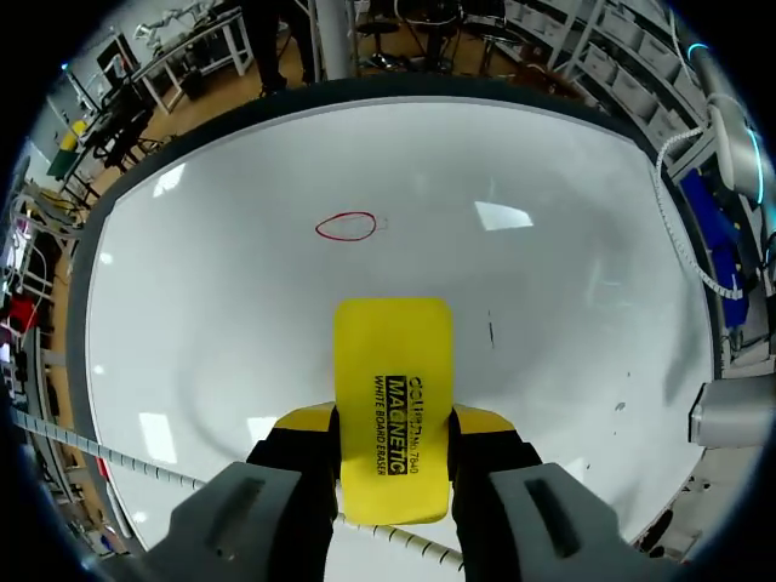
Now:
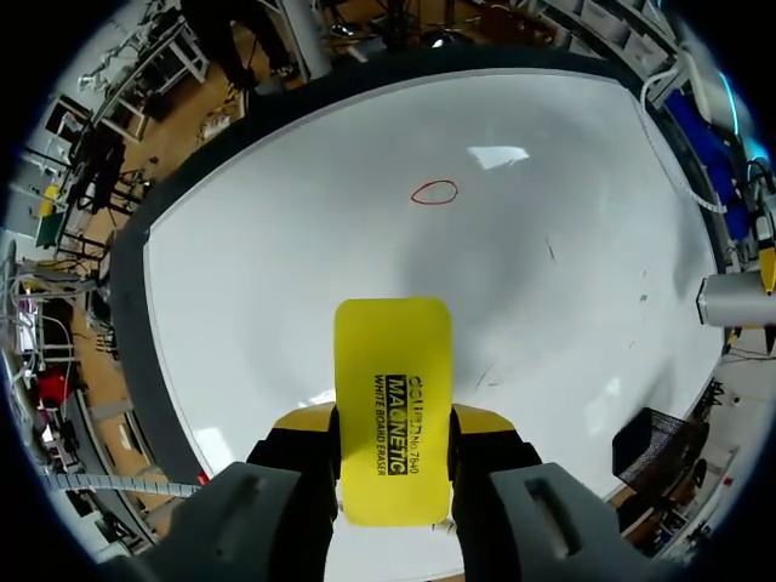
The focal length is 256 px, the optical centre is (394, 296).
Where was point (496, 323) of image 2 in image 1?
hidden
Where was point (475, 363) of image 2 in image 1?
hidden
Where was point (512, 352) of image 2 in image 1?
hidden
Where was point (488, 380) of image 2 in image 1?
hidden
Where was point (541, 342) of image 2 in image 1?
hidden
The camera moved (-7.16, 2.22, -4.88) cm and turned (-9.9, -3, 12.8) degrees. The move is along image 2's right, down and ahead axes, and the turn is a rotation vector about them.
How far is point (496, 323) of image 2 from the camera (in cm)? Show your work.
Same point in image 1: hidden, so can't triangulate
Estimated depth ≈ 19.4 cm
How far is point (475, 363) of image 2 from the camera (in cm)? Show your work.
Same point in image 1: hidden, so can't triangulate
Estimated depth ≈ 19.3 cm
